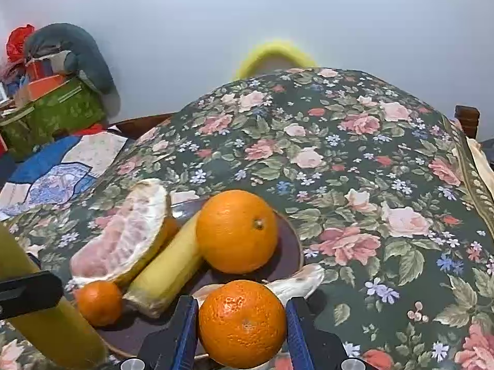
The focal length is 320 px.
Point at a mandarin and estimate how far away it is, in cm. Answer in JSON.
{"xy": [242, 324], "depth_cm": 10.5}
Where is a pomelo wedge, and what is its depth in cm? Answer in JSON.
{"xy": [125, 239], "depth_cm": 24.7}
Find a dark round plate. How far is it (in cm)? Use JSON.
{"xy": [290, 249], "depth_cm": 25.8}
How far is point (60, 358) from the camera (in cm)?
15.8
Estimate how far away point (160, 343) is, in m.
0.09
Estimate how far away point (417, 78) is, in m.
1.14
